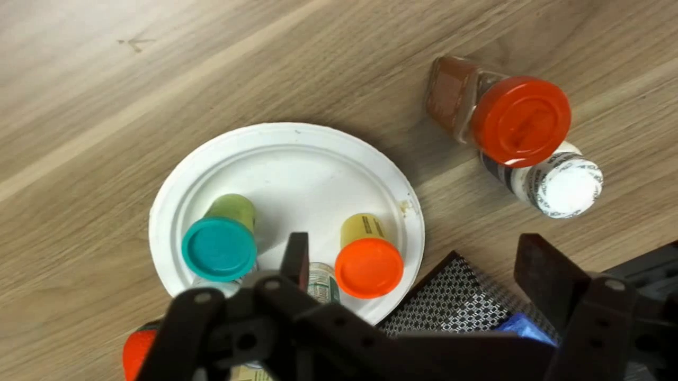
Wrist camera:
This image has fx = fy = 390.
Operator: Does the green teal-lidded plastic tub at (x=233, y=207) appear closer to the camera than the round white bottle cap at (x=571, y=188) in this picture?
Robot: No.
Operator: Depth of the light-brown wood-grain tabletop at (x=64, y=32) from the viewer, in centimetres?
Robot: Approximately 25.6 cm.
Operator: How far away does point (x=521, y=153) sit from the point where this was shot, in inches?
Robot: The depth is 7.7 in.
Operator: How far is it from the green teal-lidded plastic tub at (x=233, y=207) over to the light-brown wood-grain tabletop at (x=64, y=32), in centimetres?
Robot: ~15.9 cm
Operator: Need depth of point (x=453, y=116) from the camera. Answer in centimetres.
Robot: Estimated at 22.6 cm.
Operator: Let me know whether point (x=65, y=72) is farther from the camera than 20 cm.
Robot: Yes.
